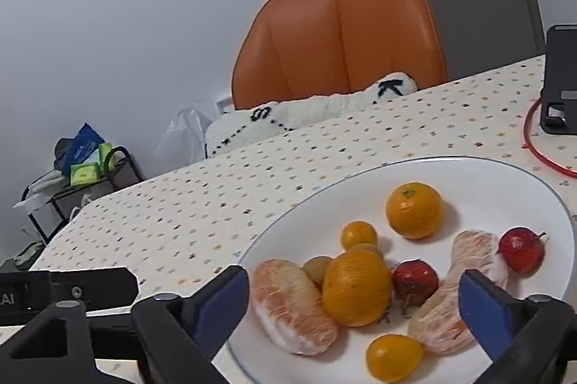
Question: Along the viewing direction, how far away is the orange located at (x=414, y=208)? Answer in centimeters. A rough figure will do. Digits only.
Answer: 29

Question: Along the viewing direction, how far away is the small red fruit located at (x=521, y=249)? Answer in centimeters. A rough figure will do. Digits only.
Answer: 23

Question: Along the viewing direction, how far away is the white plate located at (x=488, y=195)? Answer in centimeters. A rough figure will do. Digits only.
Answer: 29

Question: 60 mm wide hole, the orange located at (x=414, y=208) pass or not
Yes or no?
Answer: Yes.

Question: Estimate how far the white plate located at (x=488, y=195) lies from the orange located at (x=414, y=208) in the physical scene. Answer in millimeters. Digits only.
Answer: 50

